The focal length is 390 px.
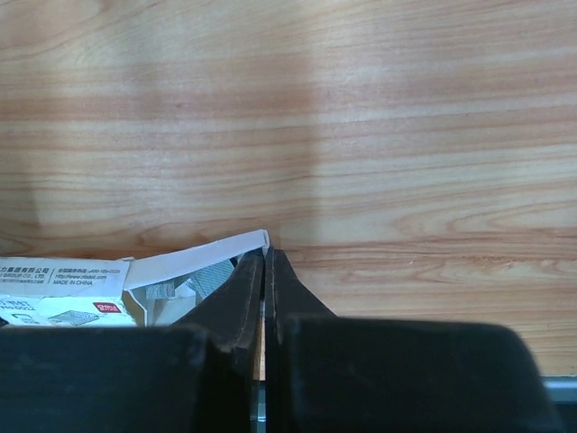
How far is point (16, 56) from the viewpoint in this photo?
126 mm

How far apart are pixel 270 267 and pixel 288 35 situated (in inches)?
2.97

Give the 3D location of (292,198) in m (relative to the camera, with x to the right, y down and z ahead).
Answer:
(0.001, -0.007, 0.146)

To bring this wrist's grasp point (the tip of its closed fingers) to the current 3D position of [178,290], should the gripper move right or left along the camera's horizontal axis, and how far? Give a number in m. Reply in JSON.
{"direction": "left", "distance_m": 0.025}

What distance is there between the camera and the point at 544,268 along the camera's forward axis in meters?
0.158

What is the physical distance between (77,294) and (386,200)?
116 mm

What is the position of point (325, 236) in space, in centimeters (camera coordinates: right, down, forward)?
(1.4, 0.8, 15.2)

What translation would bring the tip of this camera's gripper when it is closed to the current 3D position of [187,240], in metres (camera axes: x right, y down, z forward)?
(-0.025, -0.008, 0.004)

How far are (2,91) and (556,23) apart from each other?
0.614 feet

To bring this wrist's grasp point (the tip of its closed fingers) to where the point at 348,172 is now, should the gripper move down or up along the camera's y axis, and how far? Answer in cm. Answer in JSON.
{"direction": "up", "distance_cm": 3.3}

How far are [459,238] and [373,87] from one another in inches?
2.64

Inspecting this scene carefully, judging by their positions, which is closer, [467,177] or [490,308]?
[467,177]

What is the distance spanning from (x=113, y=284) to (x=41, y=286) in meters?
0.027

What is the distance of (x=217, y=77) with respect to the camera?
13.0cm

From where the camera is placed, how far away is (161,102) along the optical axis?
0.133 meters

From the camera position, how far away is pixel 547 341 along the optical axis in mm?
171

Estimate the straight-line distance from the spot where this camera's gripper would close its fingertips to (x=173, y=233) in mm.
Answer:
32

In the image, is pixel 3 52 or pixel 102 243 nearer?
pixel 3 52

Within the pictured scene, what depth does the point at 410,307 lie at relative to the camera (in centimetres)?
16.4

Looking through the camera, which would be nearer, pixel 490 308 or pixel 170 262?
pixel 170 262

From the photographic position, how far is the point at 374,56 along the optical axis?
12.8 centimetres

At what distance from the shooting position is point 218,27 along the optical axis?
125 millimetres

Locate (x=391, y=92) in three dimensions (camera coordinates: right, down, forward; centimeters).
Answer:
(3.5, -4.2, 13.3)

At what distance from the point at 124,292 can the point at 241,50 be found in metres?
0.092

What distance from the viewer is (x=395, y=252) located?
155 mm
